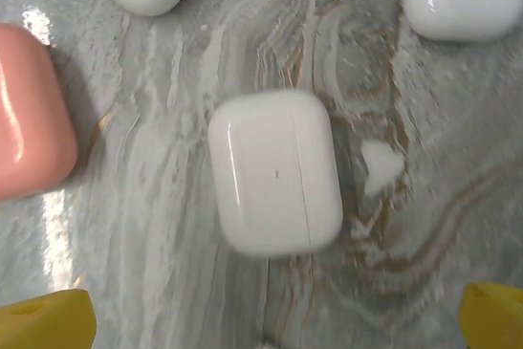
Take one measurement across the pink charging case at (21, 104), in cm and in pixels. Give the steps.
Physical span ≈ 5.8 cm
Opposite edges: (21, 29), (21, 195)
Apparent span = 195 − 29 = 166 px
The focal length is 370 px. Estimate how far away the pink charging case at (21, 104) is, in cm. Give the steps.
Distance from the camera = focal length × physical span / apparent span = 370 × 5.8 / 166 = 12.9 cm
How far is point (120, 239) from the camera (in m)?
0.144
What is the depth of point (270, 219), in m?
0.129
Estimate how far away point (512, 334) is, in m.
0.075
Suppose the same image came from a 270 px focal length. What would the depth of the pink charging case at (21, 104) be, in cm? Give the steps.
Distance from the camera = focal length × physical span / apparent span = 270 × 5.8 / 166 = 9.4 cm
